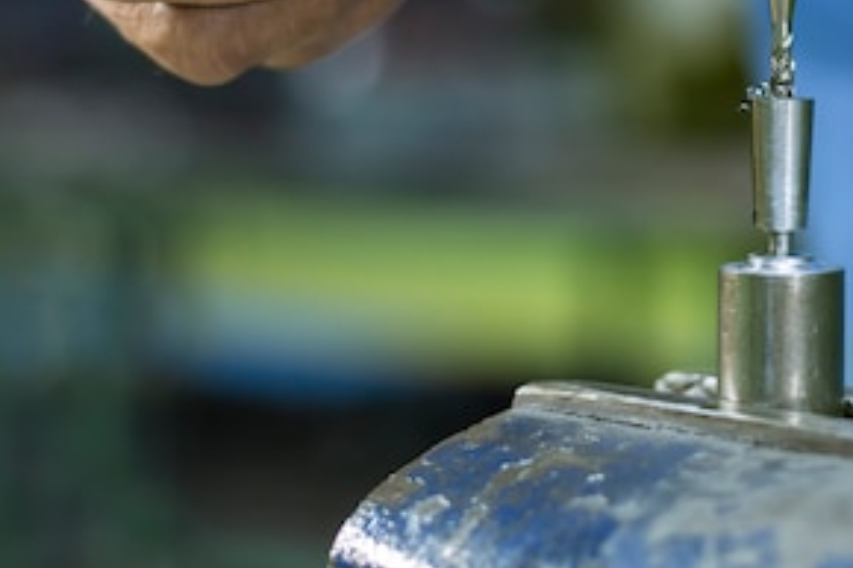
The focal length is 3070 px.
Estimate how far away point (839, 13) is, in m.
0.753
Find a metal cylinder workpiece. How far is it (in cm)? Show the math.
Position in the image: (780, 166)
Endpoints: (777, 95), (780, 254)
Size in the image = √((780 − 777)² + (254 − 95)²) = 159 px
Physical size ≈ 2.6 cm
Depth = focal length × physical size ÷ size in the image = 3070 × 2.6 ÷ 159 = 50.2 cm
